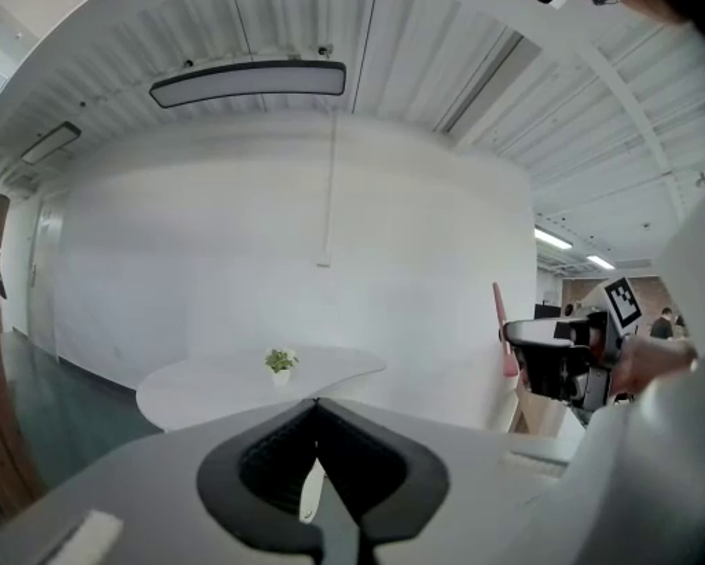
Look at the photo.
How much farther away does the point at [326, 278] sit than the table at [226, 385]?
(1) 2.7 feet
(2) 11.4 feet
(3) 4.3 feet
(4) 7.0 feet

1

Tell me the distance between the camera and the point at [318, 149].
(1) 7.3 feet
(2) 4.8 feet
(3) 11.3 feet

2

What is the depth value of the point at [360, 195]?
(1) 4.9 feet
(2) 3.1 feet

1

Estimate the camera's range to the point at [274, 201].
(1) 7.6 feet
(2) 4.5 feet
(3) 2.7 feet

2

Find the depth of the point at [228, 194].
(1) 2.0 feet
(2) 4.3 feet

2

